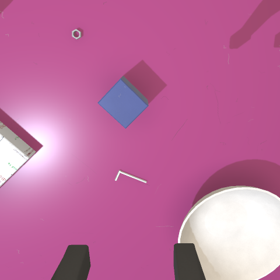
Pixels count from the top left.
How far should the hand move laterally to line up with the block at [123, 102]? Roughly is fine. Should be 22 millimeters left.
How close are the fingertips to the hex key at [129, 175], distance-wise? Roughly is fine. About 243 millimeters from the hex key at [129, 175].
how far till the fingertips are even with the bowl at [239, 233]
Roughly is fine. About 234 millimeters, forward only.
How far forward is the nut at [73, 35], measured from the fingertips along where the gripper points? Roughly is fine. That'd be 226 millimeters.
The block at [123, 102] — how far ahead of the fingertips along the approach axis? Roughly is fine. Looks like 187 millimeters.
